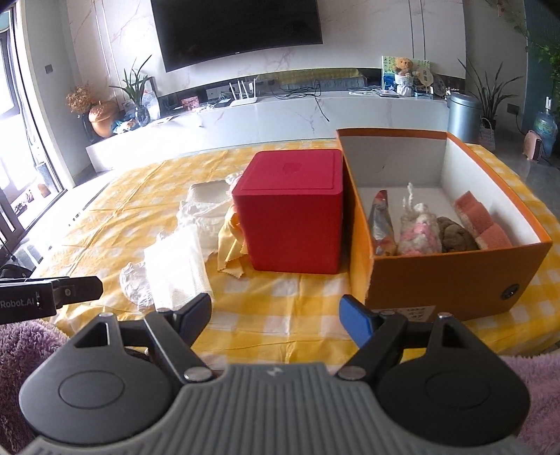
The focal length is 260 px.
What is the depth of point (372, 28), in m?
1.331
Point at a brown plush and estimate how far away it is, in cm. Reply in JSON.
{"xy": [455, 238], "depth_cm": 26.0}
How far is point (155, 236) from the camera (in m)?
0.451
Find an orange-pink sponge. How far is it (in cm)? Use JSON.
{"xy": [483, 224], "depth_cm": 22.7}
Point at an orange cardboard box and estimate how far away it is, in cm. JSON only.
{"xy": [455, 280], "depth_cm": 19.1}
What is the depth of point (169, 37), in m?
1.421
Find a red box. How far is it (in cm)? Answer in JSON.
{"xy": [294, 214], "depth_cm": 27.6}
